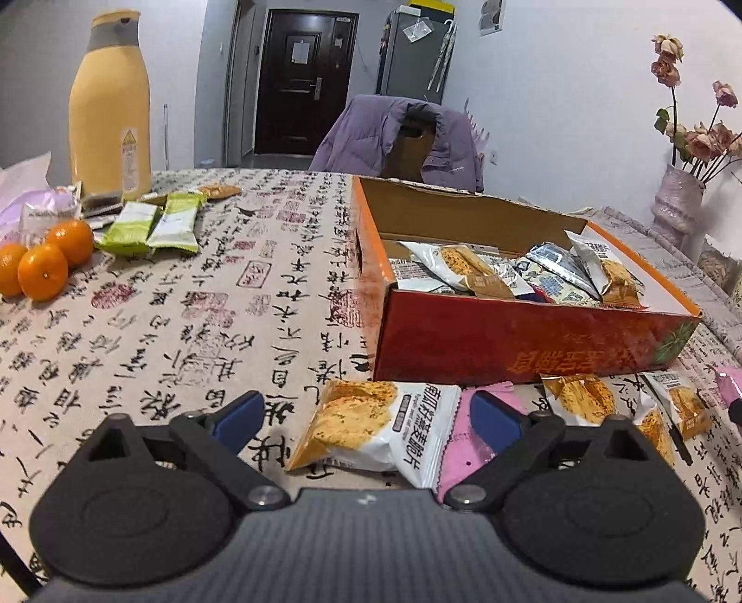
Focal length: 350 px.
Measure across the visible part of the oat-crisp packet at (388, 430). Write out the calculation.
Real size ≈ 6.4 cm
Opposite edges: (311, 420), (448, 438)
Apparent size = √((448 - 311)² + (438 - 420)²) = 138 px
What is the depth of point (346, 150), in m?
1.088
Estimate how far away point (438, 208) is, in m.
0.374
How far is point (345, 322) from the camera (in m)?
0.254
